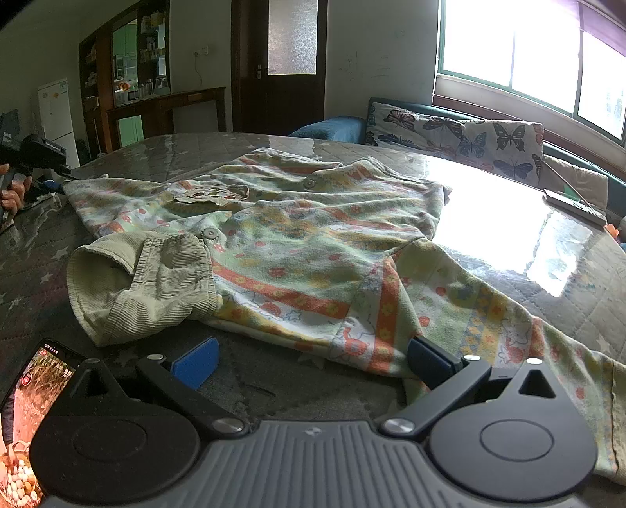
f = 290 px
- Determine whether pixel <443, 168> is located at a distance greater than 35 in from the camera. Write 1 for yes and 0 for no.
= 0
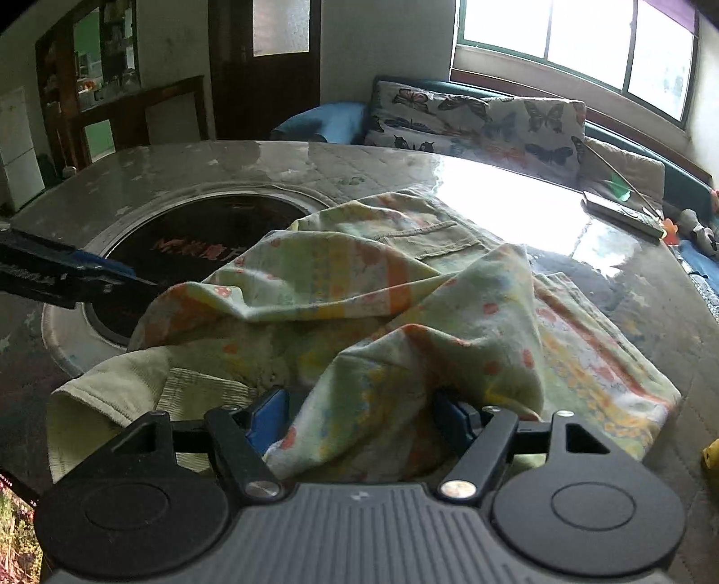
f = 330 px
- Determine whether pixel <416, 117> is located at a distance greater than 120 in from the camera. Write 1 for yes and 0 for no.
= 0
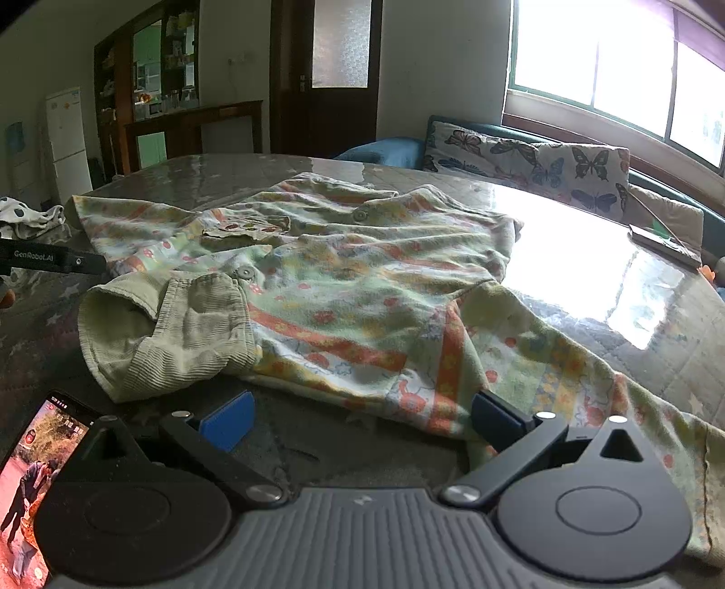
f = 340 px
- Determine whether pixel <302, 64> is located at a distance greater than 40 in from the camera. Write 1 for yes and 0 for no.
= 1
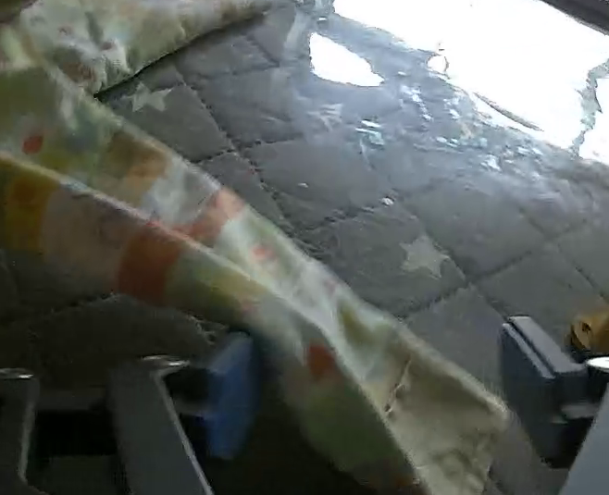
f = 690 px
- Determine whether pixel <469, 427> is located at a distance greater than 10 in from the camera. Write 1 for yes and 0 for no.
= 0
